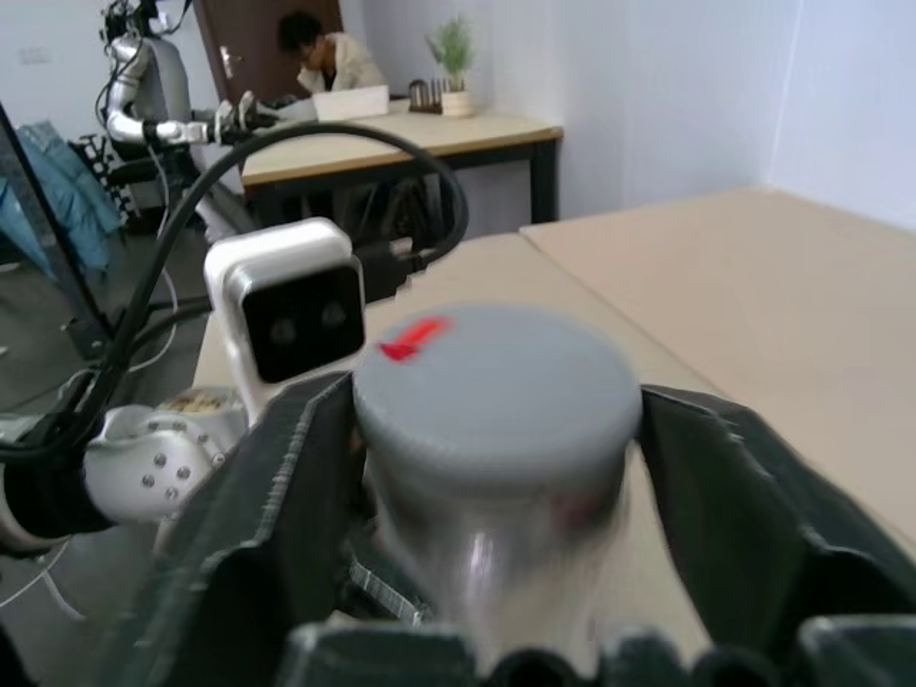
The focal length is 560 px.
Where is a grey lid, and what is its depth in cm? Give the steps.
Location: (517, 401)
Opposite edges: (355, 399), (640, 399)
Span in the image = 640 − 355 = 285 px
True span ≈ 4.6 cm
Depth = focal length × true span / span in the image = 560 × 4.6 / 285 = 9.0 cm
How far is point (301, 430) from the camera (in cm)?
7.4
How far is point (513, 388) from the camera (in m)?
0.091
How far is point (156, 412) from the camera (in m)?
0.270
